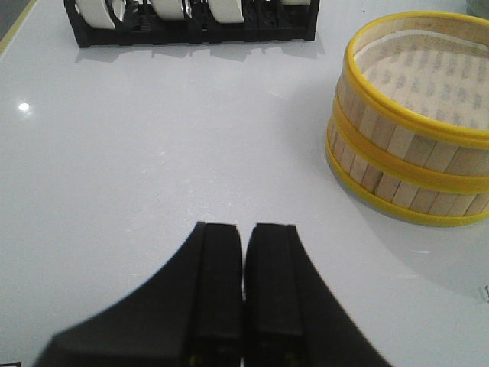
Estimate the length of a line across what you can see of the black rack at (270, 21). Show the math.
Real span ≈ 40.1 cm
Edge pixels: (71, 24), (315, 24)
Span in pixels = 315 − 71 = 244 px
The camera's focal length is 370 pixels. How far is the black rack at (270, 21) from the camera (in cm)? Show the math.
Depth = focal length × real span / span in pixels = 370 × 40.1 / 244 = 60.8 cm
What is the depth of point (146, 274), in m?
0.36
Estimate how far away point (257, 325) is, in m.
0.07
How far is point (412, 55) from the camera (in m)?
0.45
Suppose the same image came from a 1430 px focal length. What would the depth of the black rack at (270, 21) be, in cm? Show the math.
Depth = focal length × real span / span in pixels = 1430 × 40.1 / 244 = 235.0 cm
